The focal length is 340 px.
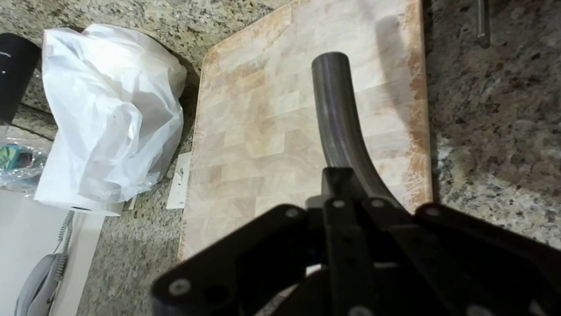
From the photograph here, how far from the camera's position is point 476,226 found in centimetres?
11.2

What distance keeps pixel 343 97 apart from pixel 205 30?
42.4 cm

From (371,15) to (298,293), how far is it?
0.341 m

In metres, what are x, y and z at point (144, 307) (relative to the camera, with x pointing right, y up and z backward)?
(-0.031, -0.035, -0.078)

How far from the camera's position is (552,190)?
257 mm

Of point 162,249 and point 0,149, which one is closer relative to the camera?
point 162,249

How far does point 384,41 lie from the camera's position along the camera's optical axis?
33.8 cm

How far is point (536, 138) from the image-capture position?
277mm

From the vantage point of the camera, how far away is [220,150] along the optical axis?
1.614 ft

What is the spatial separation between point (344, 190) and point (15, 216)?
200.7 centimetres

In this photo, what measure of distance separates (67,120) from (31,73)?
0.662 feet

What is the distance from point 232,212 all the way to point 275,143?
0.109m

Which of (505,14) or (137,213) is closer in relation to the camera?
(505,14)

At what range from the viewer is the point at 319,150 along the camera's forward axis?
0.362 m

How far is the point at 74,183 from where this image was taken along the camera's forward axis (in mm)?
540

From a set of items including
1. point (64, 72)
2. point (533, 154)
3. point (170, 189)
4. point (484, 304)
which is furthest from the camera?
point (170, 189)

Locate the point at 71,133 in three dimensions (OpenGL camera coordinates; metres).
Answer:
(-0.344, 0.041, -0.553)

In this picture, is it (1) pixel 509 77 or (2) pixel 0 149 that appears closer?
(1) pixel 509 77

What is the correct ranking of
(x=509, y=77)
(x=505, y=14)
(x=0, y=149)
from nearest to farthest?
(x=509, y=77)
(x=505, y=14)
(x=0, y=149)

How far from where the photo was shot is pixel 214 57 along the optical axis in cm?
56.4

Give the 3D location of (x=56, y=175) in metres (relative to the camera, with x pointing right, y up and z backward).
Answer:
(-0.437, -0.034, -0.657)

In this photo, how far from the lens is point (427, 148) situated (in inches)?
11.37

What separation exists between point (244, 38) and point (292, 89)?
0.516ft
